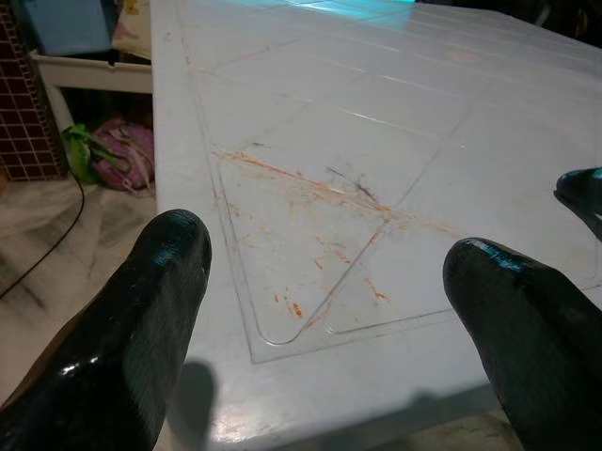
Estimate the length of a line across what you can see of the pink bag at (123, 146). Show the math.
Actual size ≈ 21.7 cm
Endpoints: (123, 120), (123, 190)
Size in pixels = 190 - 120 = 70 px
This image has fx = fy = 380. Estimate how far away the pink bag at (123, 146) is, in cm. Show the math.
Depth = focal length × actual size / size in pixels = 380 × 21.7 / 70 = 117.8 cm
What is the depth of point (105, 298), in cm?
6.4
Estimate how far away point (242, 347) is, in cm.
14.6
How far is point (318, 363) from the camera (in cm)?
14.5
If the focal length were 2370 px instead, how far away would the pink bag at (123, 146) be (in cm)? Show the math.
Depth = focal length × actual size / size in pixels = 2370 × 21.7 / 70 = 734.7 cm
